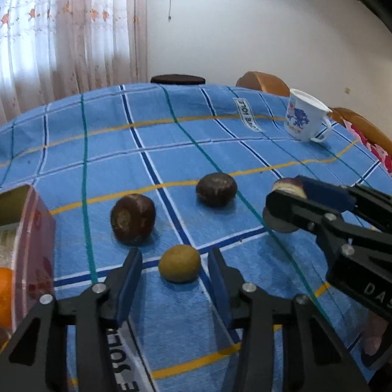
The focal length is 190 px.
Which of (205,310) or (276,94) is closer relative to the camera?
(205,310)

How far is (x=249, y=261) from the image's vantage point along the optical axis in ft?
0.455

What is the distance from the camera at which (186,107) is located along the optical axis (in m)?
0.314

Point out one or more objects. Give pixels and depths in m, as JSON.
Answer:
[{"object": "small olive-brown fruit", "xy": [179, 263], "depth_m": 0.107}, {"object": "pink tin", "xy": [35, 241], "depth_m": 0.093}]

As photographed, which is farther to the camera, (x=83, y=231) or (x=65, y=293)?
(x=83, y=231)

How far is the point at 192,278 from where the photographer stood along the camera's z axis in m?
0.117

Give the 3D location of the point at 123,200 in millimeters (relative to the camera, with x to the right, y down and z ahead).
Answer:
(-55, 3, 132)

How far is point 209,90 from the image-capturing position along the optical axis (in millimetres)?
333

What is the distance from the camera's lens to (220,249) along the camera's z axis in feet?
0.473

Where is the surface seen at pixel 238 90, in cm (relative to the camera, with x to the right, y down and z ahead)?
(10.1, -23.8, 36.2)

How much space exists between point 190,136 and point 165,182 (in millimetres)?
116

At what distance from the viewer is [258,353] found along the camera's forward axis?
41mm

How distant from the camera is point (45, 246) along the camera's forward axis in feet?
0.347

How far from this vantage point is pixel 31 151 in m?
0.213

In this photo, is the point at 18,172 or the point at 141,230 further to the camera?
the point at 18,172

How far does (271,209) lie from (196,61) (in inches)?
98.46

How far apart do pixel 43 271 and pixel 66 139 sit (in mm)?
237

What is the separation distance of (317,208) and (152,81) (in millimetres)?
2088
